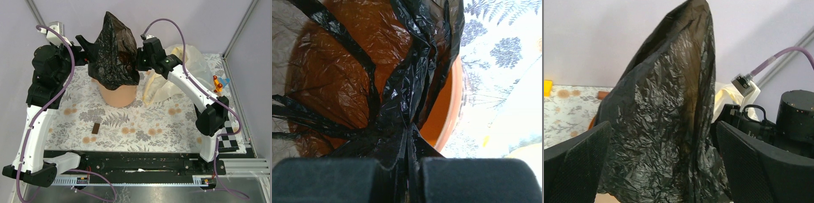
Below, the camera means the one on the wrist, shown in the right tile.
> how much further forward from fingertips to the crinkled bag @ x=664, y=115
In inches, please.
2.2 inches
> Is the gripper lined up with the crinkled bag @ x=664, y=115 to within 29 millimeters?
no
